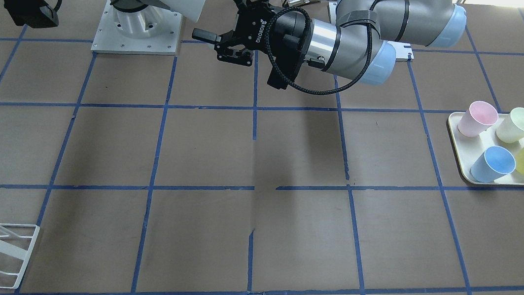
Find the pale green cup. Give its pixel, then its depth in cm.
(521, 122), 93.3 cm
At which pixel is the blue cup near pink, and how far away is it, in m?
(496, 161), 0.876 m
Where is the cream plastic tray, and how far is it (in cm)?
(483, 159), 84.5 cm
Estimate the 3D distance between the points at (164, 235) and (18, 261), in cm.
30.3
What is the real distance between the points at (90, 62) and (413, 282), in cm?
105.6
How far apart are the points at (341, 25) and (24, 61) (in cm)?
96.2
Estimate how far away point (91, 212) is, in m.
0.803
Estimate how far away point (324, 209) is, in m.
0.833
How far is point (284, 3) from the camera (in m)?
1.172
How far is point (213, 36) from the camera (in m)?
0.558
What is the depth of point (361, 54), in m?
0.539
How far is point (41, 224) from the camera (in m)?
0.781
